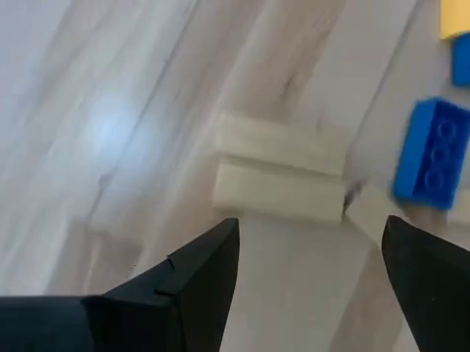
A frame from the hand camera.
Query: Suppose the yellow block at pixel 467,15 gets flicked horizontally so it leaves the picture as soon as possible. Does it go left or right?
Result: right
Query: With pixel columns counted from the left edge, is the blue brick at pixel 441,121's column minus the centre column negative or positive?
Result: positive
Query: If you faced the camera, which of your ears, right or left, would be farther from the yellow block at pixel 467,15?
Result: right
